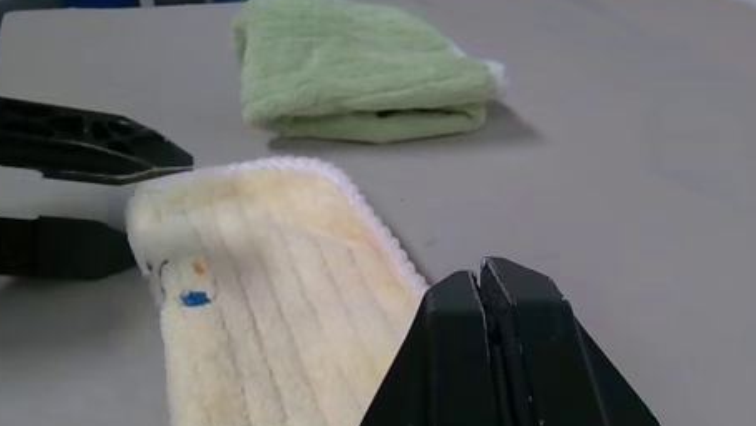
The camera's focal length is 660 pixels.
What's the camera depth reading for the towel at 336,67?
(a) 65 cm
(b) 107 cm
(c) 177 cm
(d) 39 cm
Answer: d
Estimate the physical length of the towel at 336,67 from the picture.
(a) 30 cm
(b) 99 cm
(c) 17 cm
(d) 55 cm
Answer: c
